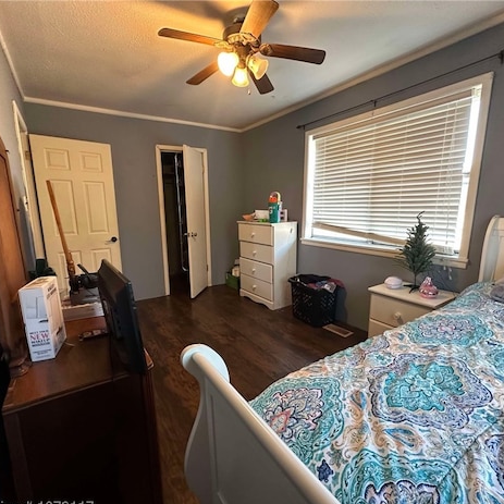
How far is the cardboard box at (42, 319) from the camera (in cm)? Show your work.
Endpoints: (36, 278), (50, 359)
Physical span ≈ 30.8 cm
Apparent span = √((50 - 36)² + (359 - 278)²) = 82 px
Focal length ≈ 280 px
Depth = focal length · physical span / apparent span = 280 · 30.8 / 82 = 105.2 cm
